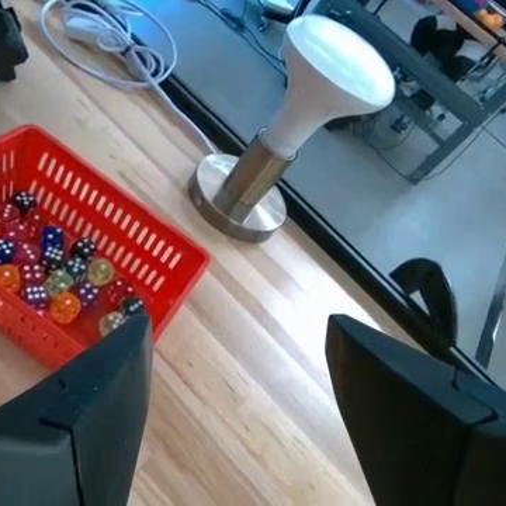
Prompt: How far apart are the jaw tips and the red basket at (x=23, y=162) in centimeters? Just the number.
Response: 25.1

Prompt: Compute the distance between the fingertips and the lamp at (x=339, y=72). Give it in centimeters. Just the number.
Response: 27.1

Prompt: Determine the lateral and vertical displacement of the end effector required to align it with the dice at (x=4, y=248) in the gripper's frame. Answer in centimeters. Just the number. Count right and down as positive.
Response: -13.5, 4.1

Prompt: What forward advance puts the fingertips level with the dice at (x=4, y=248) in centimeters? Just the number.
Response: 16.9

